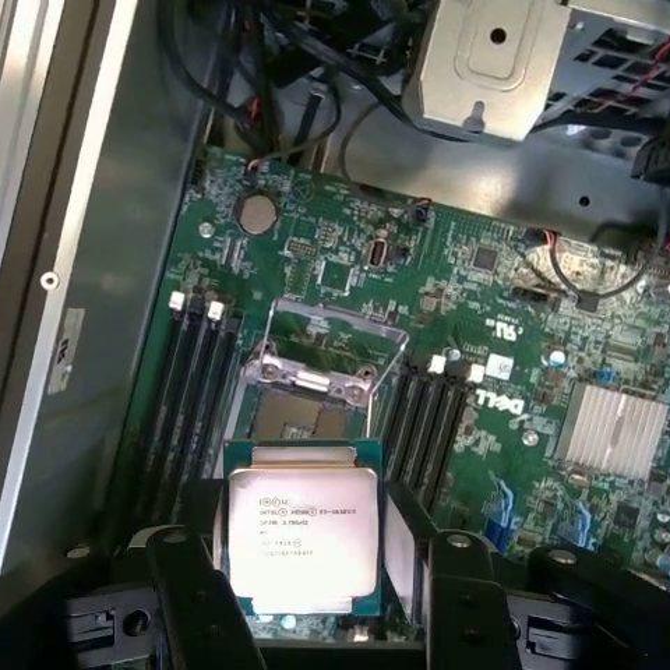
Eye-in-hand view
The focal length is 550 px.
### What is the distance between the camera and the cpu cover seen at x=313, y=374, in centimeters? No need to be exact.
28 centimeters

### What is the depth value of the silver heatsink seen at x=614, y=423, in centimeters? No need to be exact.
28 centimeters

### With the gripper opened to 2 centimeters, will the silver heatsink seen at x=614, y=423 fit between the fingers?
No

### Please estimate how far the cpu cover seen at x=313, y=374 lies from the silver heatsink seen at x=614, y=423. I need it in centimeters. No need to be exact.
15 centimeters

